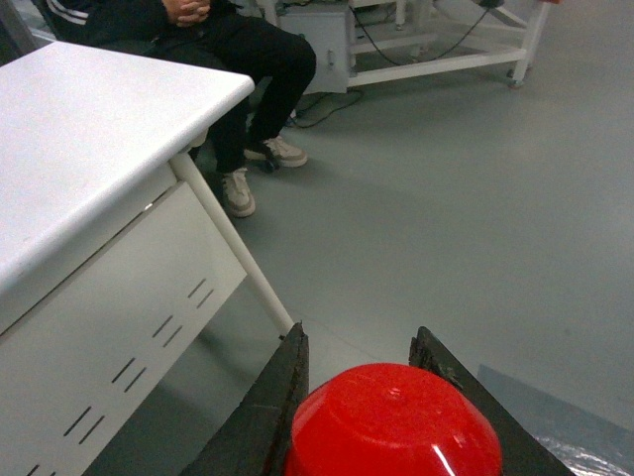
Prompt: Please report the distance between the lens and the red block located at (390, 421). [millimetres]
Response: Approximately 59 mm.

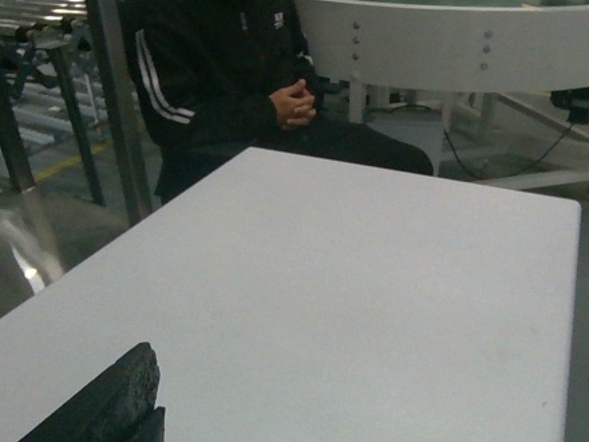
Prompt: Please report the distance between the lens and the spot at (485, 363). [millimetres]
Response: Approximately 441 mm.

